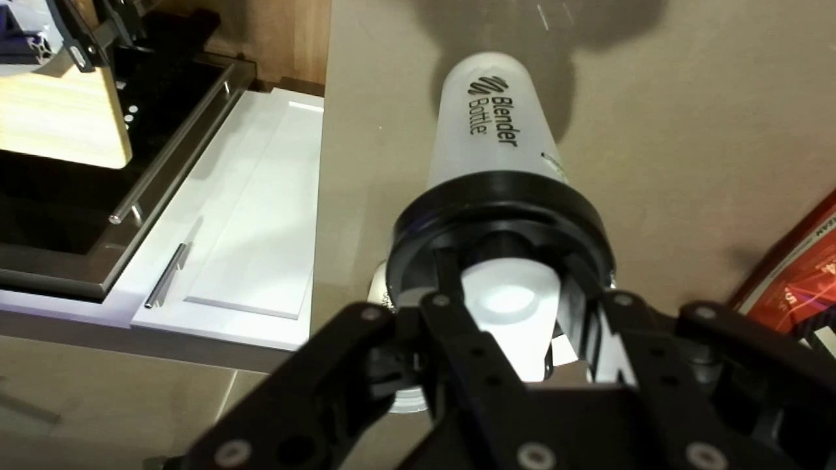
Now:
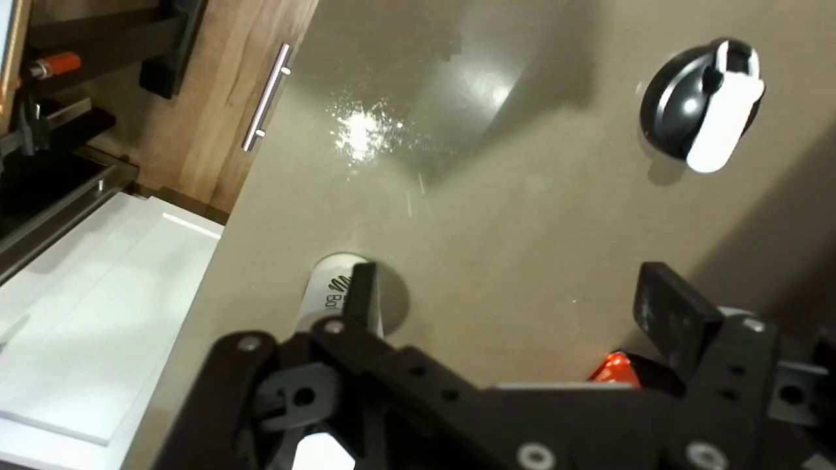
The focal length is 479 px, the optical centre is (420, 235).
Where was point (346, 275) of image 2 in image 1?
[488, 75]
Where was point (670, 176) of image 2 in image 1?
out of view
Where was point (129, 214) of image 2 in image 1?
[259, 109]
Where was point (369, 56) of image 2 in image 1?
out of view
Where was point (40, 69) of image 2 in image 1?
out of view
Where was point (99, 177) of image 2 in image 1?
[223, 79]
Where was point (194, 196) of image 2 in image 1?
[313, 79]
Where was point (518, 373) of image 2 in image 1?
[743, 175]
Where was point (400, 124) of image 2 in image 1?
out of view
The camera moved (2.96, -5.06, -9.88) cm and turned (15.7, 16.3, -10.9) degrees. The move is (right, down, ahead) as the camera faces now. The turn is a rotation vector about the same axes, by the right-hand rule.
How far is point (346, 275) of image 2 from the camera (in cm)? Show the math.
Match in image 1: (488, 75)
Lens distortion: small
Corrected for the turn = (488, 75) rotated by (-15.7, -16.3, 10.9) degrees = (366, 214)
Disparity in y = 214 - 275 = -61 px
Pixels from centre = 214 - 235 = -21 px
Depth = (focal length * move down - pixels from centre * move ahead) / disparity = (479 * (-5.06) - (-21) * (-9.88)) / (-61) = (-2423.74 - 207.48) / (-61) = -2631.22 / (-61) = 43.1 cm
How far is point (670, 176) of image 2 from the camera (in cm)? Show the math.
Match in image 1: out of view, so can't triangulate
Estimated depth ~ 46.0 cm
